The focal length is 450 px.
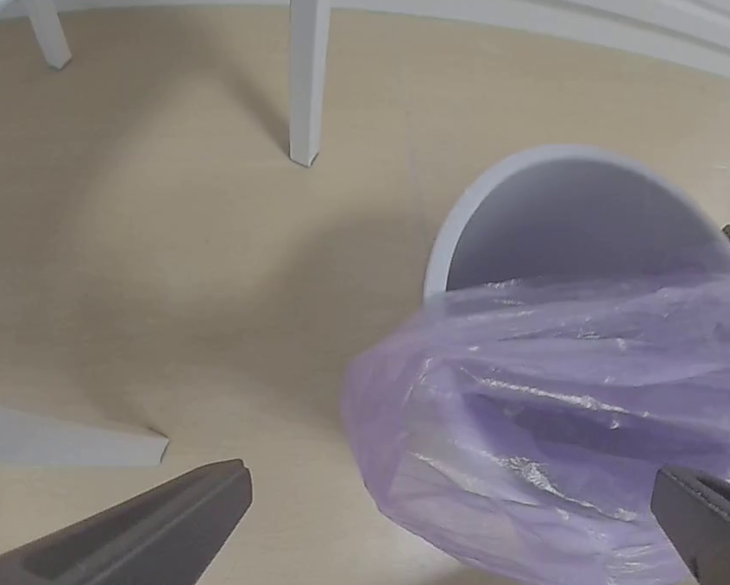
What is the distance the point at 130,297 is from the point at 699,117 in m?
0.926

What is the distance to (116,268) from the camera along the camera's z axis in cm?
42.9

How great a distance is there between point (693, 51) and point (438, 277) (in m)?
0.867

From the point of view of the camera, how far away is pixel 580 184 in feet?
0.855

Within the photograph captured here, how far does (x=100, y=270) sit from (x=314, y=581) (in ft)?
1.150

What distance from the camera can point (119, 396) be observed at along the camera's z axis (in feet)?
1.279

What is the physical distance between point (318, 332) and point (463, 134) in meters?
0.312

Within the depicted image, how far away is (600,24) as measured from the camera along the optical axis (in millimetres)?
606

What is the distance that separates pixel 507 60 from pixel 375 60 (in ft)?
0.689

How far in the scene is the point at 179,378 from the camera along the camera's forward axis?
1.321ft

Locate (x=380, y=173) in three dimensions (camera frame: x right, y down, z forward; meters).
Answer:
(0.016, -0.136, 0.504)

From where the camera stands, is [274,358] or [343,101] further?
[343,101]

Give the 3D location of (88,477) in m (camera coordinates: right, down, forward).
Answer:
(-0.251, 0.166, 0.364)

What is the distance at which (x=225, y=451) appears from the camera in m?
0.387

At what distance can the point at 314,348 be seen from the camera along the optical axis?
427 mm

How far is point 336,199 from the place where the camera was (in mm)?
484

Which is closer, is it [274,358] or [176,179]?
[274,358]

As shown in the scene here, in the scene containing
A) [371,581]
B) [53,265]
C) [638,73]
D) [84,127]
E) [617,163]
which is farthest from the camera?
[638,73]

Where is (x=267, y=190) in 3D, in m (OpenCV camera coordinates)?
(-0.107, -0.108, 0.477)

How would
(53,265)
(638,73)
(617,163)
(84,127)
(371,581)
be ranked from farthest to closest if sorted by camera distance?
(638,73)
(84,127)
(53,265)
(371,581)
(617,163)

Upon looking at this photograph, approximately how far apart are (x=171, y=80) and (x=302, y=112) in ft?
0.750

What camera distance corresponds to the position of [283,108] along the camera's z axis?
0.518 meters

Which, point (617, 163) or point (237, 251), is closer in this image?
point (617, 163)
